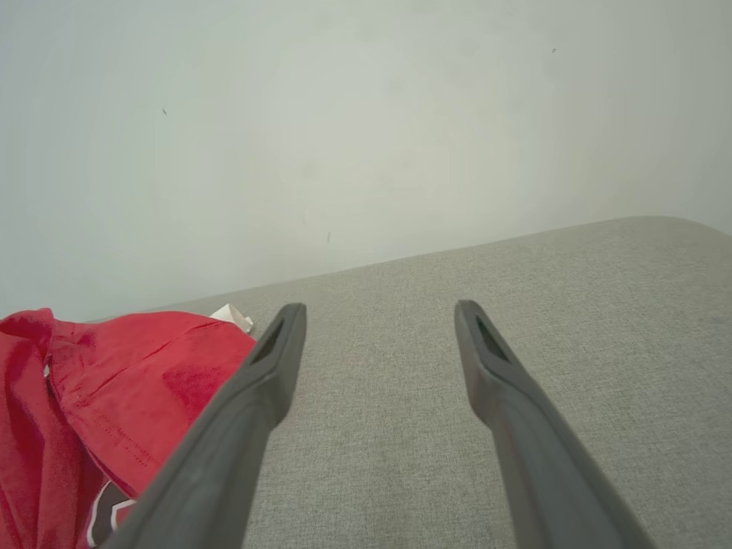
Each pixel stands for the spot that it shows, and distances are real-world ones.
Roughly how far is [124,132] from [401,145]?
437 millimetres

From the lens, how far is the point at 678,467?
0.535 ft

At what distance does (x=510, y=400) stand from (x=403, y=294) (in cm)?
30.4

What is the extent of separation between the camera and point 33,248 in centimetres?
73.1

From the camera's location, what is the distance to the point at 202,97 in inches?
23.44

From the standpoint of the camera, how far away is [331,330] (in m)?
0.35

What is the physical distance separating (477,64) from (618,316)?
42.2cm

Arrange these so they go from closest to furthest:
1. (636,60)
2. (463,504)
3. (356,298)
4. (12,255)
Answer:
(463,504), (356,298), (636,60), (12,255)

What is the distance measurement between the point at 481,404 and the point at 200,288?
72.2cm

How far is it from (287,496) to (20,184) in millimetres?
778

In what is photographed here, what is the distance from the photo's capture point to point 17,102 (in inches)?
24.84

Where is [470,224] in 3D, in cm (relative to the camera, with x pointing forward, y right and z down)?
(62.2, 17.4, -8.3)

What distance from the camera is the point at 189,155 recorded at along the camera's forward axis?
0.63 meters

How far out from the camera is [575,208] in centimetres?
59.1

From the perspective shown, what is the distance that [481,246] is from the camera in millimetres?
450

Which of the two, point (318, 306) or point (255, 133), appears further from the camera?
point (255, 133)

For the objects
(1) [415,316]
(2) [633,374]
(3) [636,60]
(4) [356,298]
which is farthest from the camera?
(3) [636,60]

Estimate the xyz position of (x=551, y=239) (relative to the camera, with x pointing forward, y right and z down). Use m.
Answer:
(0.426, 0.217, -0.041)

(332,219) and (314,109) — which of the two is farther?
(332,219)

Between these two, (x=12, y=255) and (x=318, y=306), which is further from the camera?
(x=12, y=255)

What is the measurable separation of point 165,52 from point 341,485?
0.64 meters

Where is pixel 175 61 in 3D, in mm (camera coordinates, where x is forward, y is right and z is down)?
(582, -275, -309)

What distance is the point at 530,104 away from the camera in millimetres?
544
